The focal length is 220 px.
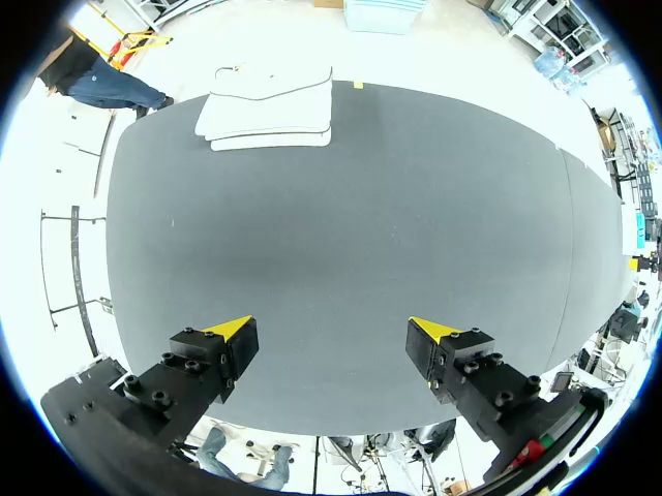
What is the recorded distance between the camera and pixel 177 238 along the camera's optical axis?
320mm

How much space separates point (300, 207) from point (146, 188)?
33.6cm

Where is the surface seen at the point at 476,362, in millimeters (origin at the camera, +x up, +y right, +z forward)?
(-45, 56, 61)

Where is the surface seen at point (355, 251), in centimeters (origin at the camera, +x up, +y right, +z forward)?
(-0.8, 3.6, 32.0)

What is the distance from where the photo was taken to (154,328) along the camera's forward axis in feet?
1.076

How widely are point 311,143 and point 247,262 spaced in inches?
8.23

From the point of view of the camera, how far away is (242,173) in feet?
1.036

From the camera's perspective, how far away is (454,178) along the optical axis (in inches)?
12.38

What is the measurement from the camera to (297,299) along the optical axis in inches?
12.73

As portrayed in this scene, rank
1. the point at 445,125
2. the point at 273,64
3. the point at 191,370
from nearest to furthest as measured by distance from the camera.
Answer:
the point at 191,370 → the point at 273,64 → the point at 445,125

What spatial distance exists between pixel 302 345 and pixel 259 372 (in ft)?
0.345

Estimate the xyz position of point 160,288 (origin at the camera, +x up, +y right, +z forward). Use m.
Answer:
(-0.083, -0.329, 0.324)

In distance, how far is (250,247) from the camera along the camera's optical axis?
32.0 cm

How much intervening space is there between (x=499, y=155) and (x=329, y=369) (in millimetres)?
513

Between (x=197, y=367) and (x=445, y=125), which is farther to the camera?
(x=445, y=125)

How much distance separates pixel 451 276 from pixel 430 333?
0.911 feet

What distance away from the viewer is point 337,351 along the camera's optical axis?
327 millimetres

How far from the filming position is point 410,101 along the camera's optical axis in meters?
0.309

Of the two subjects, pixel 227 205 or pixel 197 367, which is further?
pixel 227 205

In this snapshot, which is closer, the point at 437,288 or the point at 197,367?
the point at 197,367

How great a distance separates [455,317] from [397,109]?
0.375 meters

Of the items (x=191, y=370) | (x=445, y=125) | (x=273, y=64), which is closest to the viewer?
(x=191, y=370)

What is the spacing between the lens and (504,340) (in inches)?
12.81
